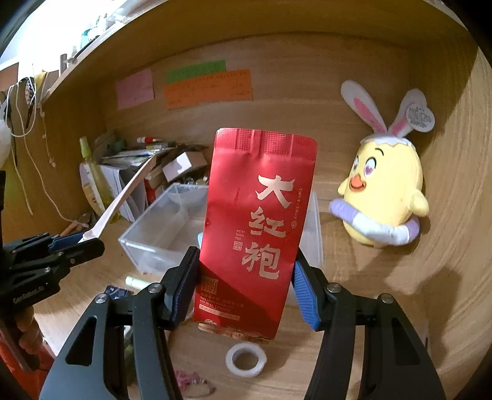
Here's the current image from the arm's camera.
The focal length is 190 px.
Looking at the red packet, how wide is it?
Just about 5.0 centimetres.

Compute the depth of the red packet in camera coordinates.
9.1 centimetres or so.

